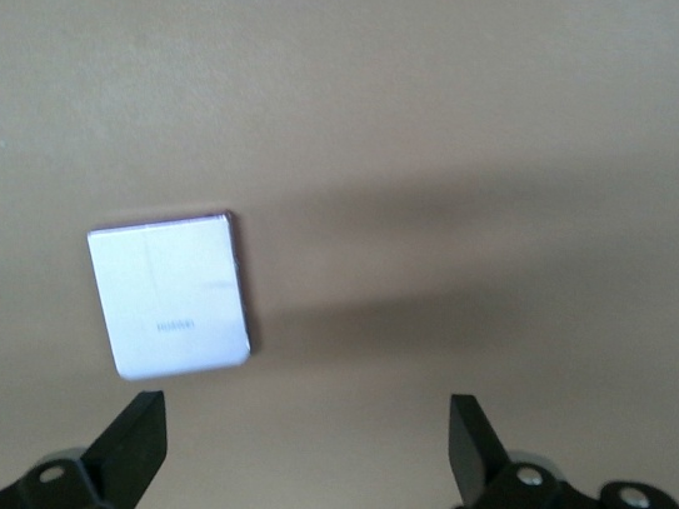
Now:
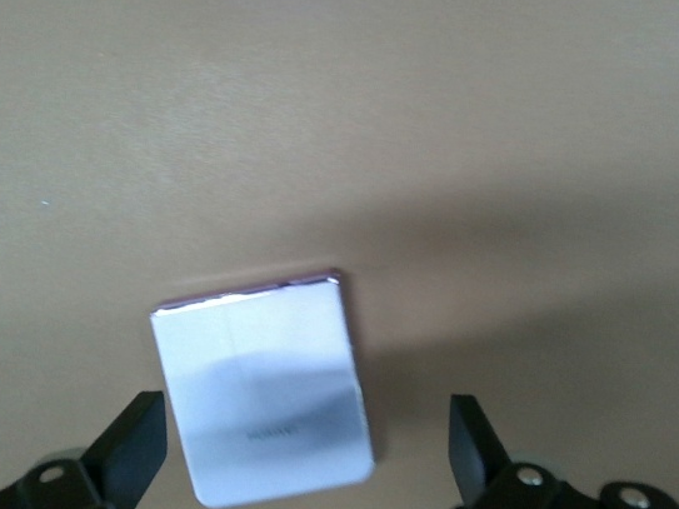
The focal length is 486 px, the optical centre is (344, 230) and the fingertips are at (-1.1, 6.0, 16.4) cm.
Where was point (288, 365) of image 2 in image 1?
[189, 277]
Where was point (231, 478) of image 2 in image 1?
[143, 356]
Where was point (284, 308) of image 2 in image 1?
[188, 236]
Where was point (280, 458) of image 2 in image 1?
[180, 343]
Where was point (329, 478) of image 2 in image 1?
[216, 360]
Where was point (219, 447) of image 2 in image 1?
[135, 334]
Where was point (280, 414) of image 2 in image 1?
[182, 312]
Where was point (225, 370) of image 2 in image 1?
[143, 279]
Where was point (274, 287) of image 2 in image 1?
[182, 221]
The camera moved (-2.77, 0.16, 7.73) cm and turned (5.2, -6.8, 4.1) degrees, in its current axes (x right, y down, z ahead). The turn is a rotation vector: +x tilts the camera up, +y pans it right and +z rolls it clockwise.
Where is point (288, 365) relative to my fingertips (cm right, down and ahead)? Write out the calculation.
Match in image 1: (189, 277)
Lens distortion: small
Corrected for the turn = (189, 277) rotated by (-5.2, 6.8, -4.1) degrees = (254, 329)
Parallax in y = 329 − 365 = -36 px
Pixels from centre = 329 − 230 = 99 px
Depth = (focal length × move down − pixels from centre × move ahead) / parallax = (486 × 0.16 − 99 × 7.73) / (-36) = (77.76 − 765.27) / (-36) = -687.51 / (-36) = 19.1 cm
Right of the camera = (x − centre x) × depth / focal length = (288 − 344) × 19.1 / 486 = -2.2 cm
Down from the camera = (y − centre y) × depth / focal length = (365 − 230) × 19.1 / 486 = 5.3 cm
From the fingertips = (right, down, depth) − fingertips = (-2.2, 5.3, 19.1) − (-1.1, 6.0, 16.4) = (-1.1, -0.7, 2.7) cm
Is that point where the fingertips would close? no
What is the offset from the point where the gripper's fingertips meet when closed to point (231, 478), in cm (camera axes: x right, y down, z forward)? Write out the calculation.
Match in image 1: (143, 356)
Lens distortion: small
Corrected for the turn = (143, 356) rotated by (-5.2, 6.8, -4.1) degrees = (214, 410)
Parallax in y = 410 − 478 = -68 px
Pixels from centre = 410 − 230 = 180 px
Depth = (focal length × move down − pixels from centre × move ahead) / parallax = (486 × 0.16 − 180 × 7.73) / (-68) = (77.76 − 1391.4) / (-68) = -1313.64 / (-68) = 19.3 cm
Right of the camera = (x − centre x) × depth / focal length = (231 − 344) × 19.3 / 486 = -4.5 cm
Down from the camera = (y − centre y) × depth / focal length = (478 − 230) × 19.3 / 486 = 9.8 cm
From the fingertips = (right, down, depth) − fingertips = (-4.5, 9.8, 19.3) − (-1.1, 6.0, 16.4) = (-3.4, 3.8, 2.9) cm
Is that point where the fingertips would close? no
